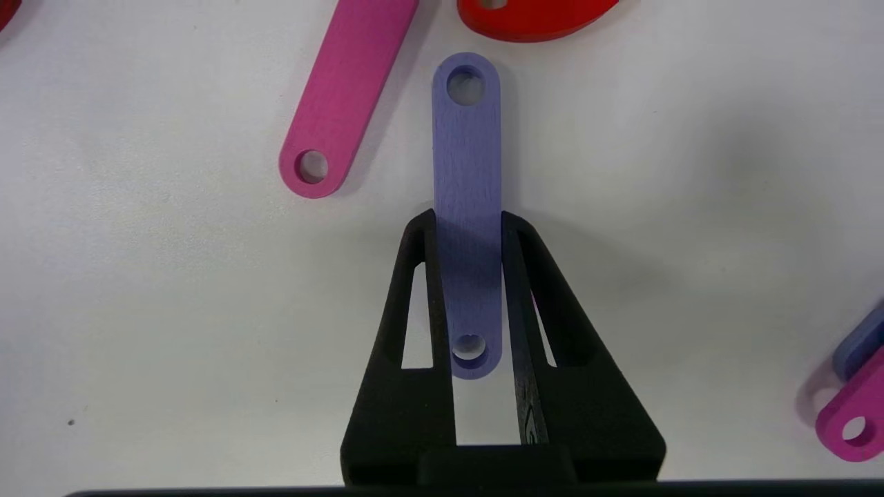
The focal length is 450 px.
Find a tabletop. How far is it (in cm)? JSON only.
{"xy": [137, 310], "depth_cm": 13.0}
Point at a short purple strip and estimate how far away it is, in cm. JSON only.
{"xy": [467, 207], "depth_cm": 11.3}
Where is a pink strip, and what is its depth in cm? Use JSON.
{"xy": [346, 103], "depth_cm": 11.6}
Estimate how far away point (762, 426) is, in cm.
13.8
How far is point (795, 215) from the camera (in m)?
0.129
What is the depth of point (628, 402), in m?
0.072
